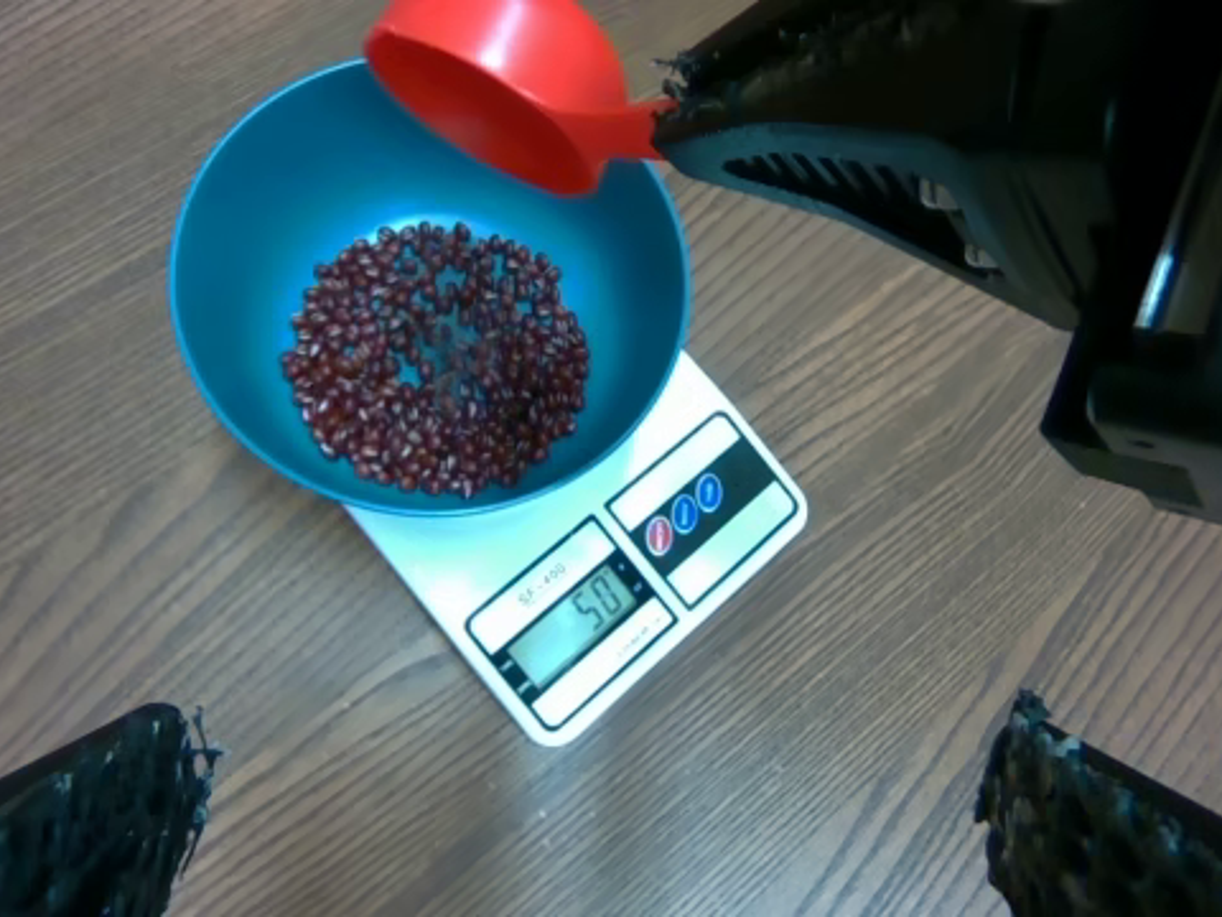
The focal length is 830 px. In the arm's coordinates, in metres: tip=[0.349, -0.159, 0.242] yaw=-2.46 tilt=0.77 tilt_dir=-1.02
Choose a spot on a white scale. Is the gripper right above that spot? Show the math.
White scale: at (566, 584)
Where the gripper would land: (518, 733)
Error right in the image ~ 0.016 m
Error up in the image ~ 0.056 m
Image right, in the arm's axes = (cos(yaw), sin(yaw)) = (cos(-2.46), sin(-2.46)) = (-0.777, -0.630)
Image up, in the arm's axes = (-sin(yaw), cos(yaw)) = (0.630, -0.777)
Move = error right * image right + error up * image up = 0.016 * (-0.777, -0.630) + 0.056 * (0.630, -0.777) = (0.023, -0.054) m
New position = tip + move = (0.349, -0.159) + (0.023, -0.054) = (0.372, -0.213) m
Length of the move = sqrt(0.023**2 + (-0.054)**2) = 0.059 m
Lined up (within 0.02 m)? 0.059 >= 0.02, so no
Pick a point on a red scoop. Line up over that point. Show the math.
Red scoop: at (500, 67)
Where the gripper would land: (518, 733)
Error right in the image ~ -0.016 m
Error up in the image ~ 0.134 m
Image right, in the arm's axes = (cos(yaw), sin(yaw)) = (cos(-2.46), sin(-2.46)) = (-0.777, -0.630)
Image up, in the arm's axes = (-sin(yaw), cos(yaw)) = (0.630, -0.777)
Move = error right * image right + error up * image up = -0.016 * (-0.777, -0.630) + 0.134 * (0.630, -0.777) = (0.097, -0.094) m
New position = tip + move = (0.349, -0.159) + (0.097, -0.094) = (0.446, -0.253) m
Length of the move = sqrt(0.097**2 + (-0.094)**2) = 0.135 m
Lined up before moving (within 0.02 m)? 0.135 >= 0.02, so no
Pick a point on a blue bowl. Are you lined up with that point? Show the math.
Blue bowl: at (329, 169)
Where the gripper would land: (518, 733)
Error right in the image ~ -0.080 m
Error up in the image ~ 0.199 m
Image right, in the arm's axes = (cos(yaw), sin(yaw)) = (cos(-2.46), sin(-2.46)) = (-0.777, -0.630)
Image up, in the arm's axes = (-sin(yaw), cos(yaw)) = (0.630, -0.777)
Move = error right * image right + error up * image up = -0.080 * (-0.777, -0.630) + 0.199 * (0.630, -0.777) = (0.188, -0.104) m
New position = tip + move = (0.349, -0.159) + (0.188, -0.104) = (0.537, -0.263) m
Length of the move = sqrt(0.188**2 + (-0.104)**2) = 0.215 m
Lined up (within 0.02 m)? 0.215 >= 0.02, so no
